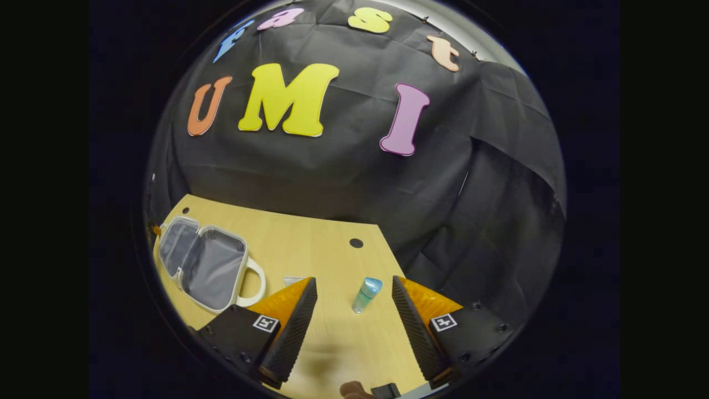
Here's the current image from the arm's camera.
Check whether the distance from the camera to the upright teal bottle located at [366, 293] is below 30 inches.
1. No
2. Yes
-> 2. Yes
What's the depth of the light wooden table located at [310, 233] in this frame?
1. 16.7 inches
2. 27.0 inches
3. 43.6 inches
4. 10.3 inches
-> 2. 27.0 inches
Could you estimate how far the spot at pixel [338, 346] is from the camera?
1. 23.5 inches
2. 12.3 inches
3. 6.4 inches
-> 2. 12.3 inches
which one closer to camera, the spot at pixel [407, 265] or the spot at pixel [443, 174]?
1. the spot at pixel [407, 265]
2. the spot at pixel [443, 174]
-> 2. the spot at pixel [443, 174]
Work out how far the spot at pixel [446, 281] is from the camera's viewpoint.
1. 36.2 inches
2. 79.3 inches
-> 1. 36.2 inches
